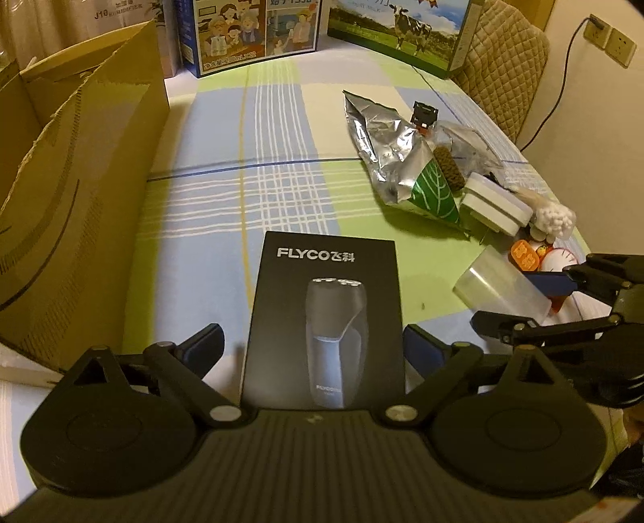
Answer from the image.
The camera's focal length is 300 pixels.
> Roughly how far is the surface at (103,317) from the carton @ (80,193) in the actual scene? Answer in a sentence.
In the real scene, the surface at (103,317) and the carton @ (80,193) are separated by 75 millimetres, point to point.
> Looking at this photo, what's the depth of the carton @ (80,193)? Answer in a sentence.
The carton @ (80,193) sits 128 millimetres from the camera.
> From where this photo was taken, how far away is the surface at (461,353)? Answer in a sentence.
In this image, the depth of the surface at (461,353) is roughly 85 millimetres.
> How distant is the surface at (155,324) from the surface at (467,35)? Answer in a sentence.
The distance of the surface at (467,35) from the surface at (155,324) is about 629 millimetres.
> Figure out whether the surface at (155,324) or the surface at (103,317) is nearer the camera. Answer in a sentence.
Looking at the surface at (103,317) and the surface at (155,324), what sits nearer the lens is the surface at (103,317).
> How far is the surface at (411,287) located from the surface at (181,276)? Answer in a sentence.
As the crow flies, the surface at (411,287) to the surface at (181,276) is 166 millimetres.
